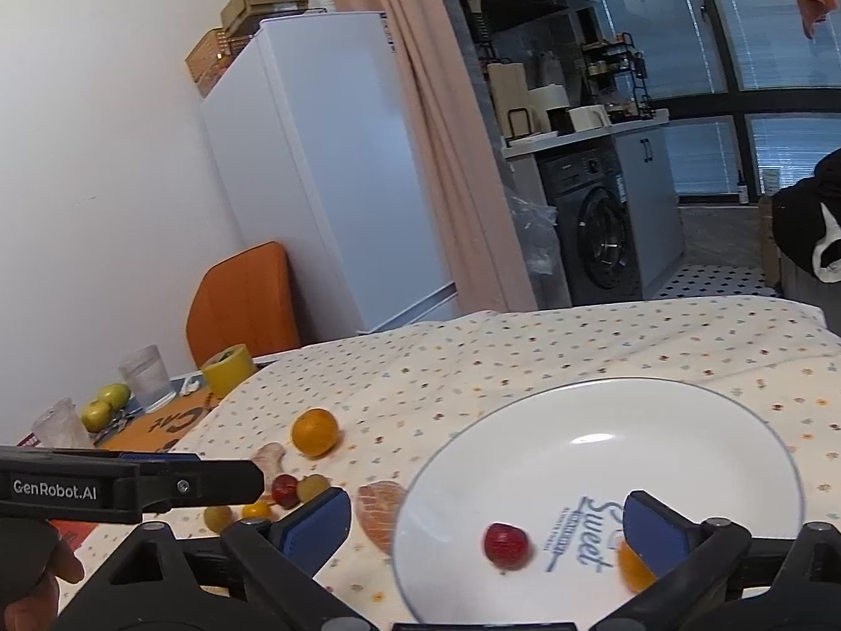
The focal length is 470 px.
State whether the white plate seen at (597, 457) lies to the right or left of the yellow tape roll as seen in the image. right
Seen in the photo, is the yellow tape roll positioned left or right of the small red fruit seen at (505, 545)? left
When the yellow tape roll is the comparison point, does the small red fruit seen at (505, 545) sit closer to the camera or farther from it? closer
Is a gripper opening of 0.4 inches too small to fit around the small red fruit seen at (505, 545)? yes
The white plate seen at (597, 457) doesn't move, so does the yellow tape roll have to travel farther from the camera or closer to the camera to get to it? closer
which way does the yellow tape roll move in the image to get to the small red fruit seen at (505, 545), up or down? down
